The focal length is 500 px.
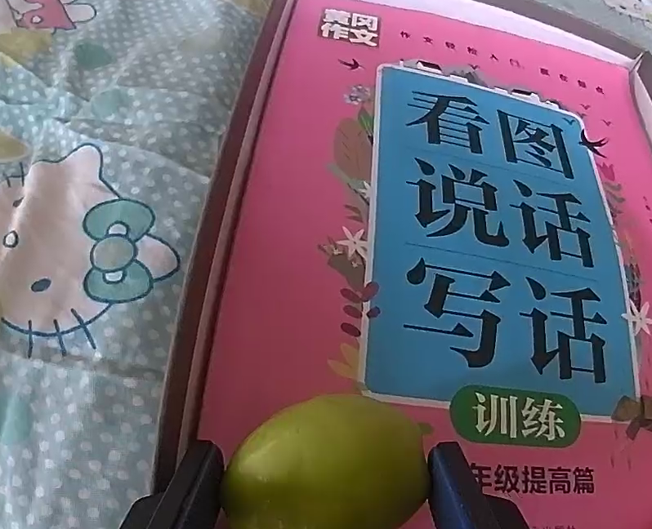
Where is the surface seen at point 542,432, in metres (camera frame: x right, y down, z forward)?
(0.074, 0.056, 0.154)

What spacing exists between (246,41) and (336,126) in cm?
6.8

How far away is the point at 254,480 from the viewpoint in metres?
0.102

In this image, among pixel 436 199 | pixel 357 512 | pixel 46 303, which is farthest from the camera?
pixel 436 199

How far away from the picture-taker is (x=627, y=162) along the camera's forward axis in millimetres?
233

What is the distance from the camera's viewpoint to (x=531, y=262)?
18.8 centimetres

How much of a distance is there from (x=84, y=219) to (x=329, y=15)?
6.66 inches

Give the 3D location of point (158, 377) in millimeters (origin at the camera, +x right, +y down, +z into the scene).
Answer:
(-52, 34, 148)

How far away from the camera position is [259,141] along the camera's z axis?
0.198m

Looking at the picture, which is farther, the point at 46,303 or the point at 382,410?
the point at 46,303

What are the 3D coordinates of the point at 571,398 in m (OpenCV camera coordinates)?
(0.088, 0.046, 0.161)

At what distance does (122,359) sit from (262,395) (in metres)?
0.047

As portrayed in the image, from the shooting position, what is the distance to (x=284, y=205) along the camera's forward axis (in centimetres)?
18.5

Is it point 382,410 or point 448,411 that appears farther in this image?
point 448,411

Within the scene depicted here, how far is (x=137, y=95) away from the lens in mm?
205

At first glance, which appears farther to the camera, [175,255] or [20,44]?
[20,44]

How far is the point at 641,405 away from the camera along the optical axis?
6.43 inches

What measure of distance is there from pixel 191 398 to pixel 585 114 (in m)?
0.245

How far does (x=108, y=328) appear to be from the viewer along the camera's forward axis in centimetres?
15.3

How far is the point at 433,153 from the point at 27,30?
223 mm

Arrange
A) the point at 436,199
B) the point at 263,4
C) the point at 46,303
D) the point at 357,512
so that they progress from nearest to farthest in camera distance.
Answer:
1. the point at 357,512
2. the point at 46,303
3. the point at 436,199
4. the point at 263,4

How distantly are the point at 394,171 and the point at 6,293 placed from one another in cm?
15.4

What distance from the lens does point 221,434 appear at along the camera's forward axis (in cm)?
13.9
